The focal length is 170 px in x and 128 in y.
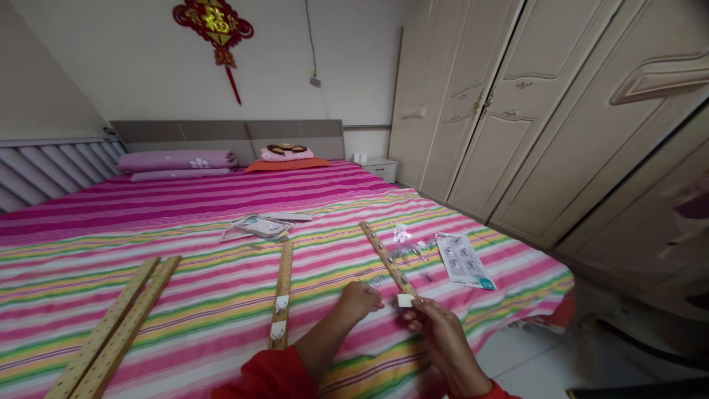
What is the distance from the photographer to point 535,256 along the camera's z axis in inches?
21.22

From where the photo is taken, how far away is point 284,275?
457 mm

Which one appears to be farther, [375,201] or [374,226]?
[375,201]

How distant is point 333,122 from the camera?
1.874 meters

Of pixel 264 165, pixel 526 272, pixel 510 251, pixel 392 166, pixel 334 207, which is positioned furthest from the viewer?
pixel 392 166

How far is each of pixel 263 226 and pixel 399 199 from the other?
66.3 cm

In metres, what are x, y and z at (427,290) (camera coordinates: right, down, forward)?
(0.196, 0.286, 0.421)

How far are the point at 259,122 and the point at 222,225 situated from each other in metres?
1.566

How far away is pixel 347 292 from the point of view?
0.349m

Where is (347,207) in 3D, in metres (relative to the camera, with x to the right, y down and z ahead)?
(0.005, 0.038, 0.831)

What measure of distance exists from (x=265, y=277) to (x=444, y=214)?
2.390ft

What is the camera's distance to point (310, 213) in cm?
80.0

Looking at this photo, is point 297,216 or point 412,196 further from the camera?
point 412,196

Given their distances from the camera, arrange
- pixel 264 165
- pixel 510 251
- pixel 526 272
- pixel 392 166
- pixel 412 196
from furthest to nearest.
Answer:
pixel 392 166 > pixel 264 165 > pixel 412 196 > pixel 510 251 > pixel 526 272

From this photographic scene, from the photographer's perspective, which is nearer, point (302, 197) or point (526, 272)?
point (526, 272)

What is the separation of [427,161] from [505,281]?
1739 mm

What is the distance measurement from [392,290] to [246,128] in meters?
2.117

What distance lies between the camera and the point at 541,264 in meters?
0.513

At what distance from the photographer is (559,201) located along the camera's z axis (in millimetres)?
1019

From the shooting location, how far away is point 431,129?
1.717m

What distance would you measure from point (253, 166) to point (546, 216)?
219.6 cm

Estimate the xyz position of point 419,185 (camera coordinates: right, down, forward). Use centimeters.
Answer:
(90.2, -25.5, 214.5)

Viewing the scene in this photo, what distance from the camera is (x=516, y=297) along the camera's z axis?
448 mm
